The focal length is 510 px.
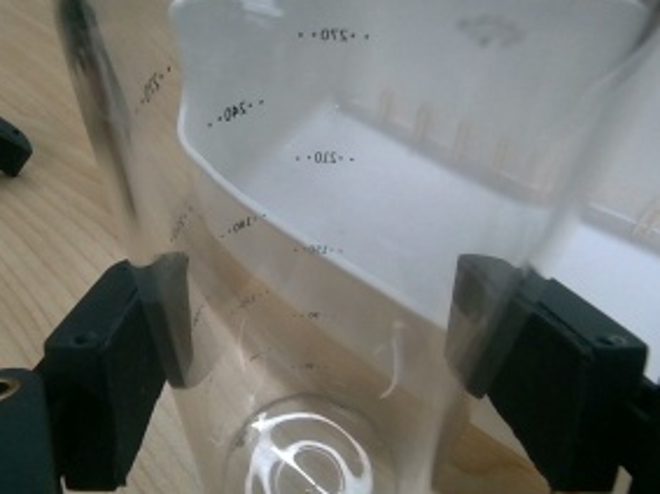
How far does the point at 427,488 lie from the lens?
138 millimetres

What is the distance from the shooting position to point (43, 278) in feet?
0.64

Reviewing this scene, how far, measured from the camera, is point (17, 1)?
0.41 meters

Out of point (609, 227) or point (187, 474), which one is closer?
point (187, 474)

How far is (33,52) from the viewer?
34.2 cm

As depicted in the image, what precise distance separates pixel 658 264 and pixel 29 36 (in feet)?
1.38

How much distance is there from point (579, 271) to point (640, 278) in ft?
0.07

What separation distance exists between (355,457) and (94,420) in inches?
3.34

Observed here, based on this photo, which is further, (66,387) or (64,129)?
(64,129)

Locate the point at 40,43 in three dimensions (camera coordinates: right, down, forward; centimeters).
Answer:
(-21.3, -15.1, 35.3)

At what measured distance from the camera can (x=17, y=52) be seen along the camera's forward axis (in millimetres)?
342

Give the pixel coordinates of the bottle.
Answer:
[343, 208]

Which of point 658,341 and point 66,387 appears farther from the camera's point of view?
point 658,341

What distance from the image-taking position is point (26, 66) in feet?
1.07

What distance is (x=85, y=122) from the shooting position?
0.906 ft

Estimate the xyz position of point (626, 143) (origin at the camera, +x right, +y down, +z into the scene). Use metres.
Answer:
(0.115, -0.041, 0.212)

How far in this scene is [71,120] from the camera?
28.0 centimetres

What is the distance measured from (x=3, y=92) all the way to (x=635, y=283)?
13.96 inches
